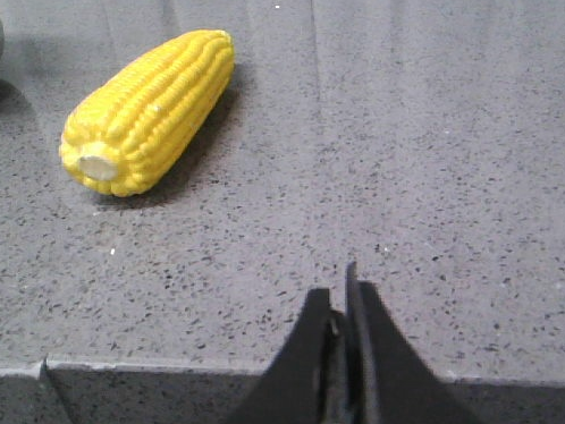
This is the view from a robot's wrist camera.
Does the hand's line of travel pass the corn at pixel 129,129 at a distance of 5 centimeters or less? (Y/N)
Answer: N
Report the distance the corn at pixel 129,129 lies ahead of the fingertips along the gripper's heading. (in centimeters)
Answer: 14.4
